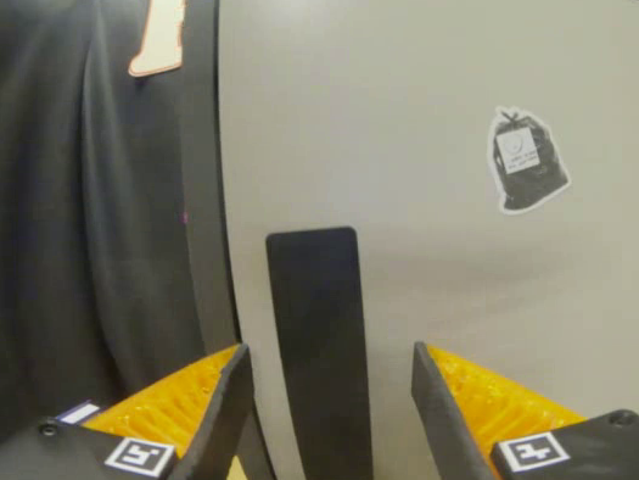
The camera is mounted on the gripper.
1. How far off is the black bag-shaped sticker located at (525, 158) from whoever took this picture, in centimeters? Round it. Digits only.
14
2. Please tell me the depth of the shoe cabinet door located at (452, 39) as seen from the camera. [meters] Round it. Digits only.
0.14
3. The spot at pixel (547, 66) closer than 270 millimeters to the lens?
Yes
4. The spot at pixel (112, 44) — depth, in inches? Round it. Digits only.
27
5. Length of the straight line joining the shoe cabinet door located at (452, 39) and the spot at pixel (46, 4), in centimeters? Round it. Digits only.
92
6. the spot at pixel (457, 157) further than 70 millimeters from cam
Yes
